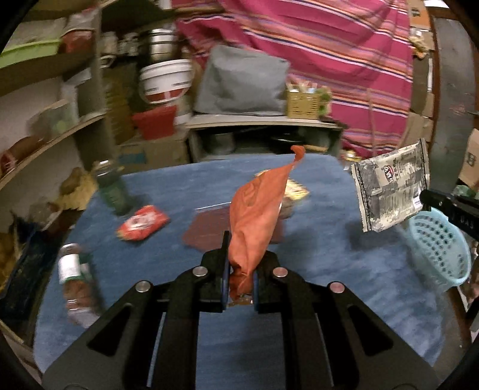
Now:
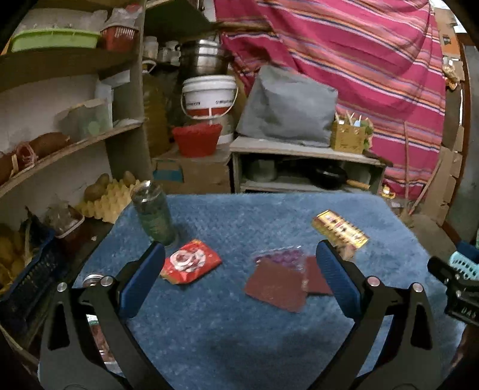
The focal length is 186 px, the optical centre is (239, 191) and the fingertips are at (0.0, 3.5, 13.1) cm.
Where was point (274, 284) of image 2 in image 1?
[208, 232]
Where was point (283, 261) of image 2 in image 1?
[220, 215]
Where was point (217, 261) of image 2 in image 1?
[165, 219]
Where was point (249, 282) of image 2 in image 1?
[187, 233]
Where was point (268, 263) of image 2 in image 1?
[206, 216]
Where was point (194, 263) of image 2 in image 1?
[147, 223]
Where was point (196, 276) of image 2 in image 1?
[147, 233]
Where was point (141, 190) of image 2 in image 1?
[99, 168]
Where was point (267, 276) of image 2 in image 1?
[203, 226]
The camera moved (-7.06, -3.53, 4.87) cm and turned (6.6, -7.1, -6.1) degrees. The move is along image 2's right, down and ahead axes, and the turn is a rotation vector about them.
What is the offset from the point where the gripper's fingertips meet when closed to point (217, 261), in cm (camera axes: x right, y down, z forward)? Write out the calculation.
In image 1: (165, 219)
Lens distortion: too large to triangulate
Depth by eye ≈ 28.2 cm
Right of the camera ≈ -3.6 cm
Down from the camera ≈ 11.2 cm
Offset = (right, down, depth) − fingertips = (-3.6, 11.2, 28.2) − (0.0, 3.5, 13.1) = (-3.6, 7.7, 15.1) cm
Between the fingers? no
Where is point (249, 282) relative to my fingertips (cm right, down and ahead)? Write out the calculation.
In image 1: (187, 233)
Lens distortion: too large to triangulate
Depth by eye ≈ 23.6 cm
Right of the camera ≈ 1.4 cm
Down from the camera ≈ 12.7 cm
Offset = (right, down, depth) − fingertips = (1.4, 12.7, 23.6) − (0.0, 3.5, 13.1) = (1.4, 9.2, 10.5) cm
Between the fingers? no
